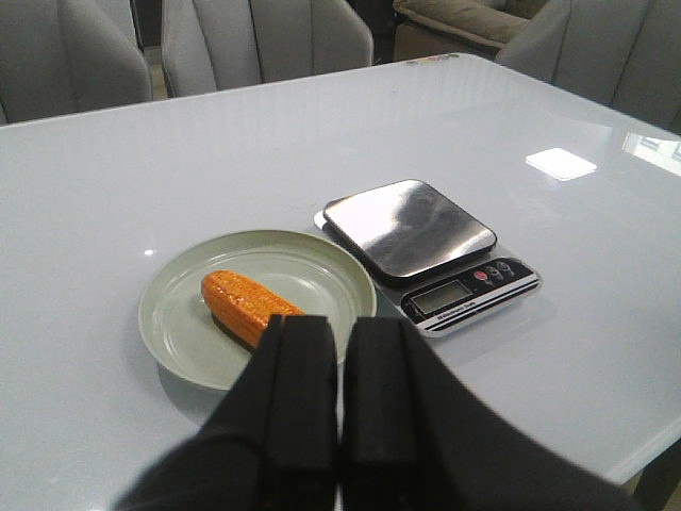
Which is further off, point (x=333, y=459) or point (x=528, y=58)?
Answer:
point (x=528, y=58)
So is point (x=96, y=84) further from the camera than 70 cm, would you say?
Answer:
yes
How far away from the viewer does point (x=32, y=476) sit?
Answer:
34.2 cm
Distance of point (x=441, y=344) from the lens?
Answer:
44.7 cm
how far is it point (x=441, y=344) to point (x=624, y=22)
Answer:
97.8 cm
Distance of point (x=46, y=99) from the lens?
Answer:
100.2 cm
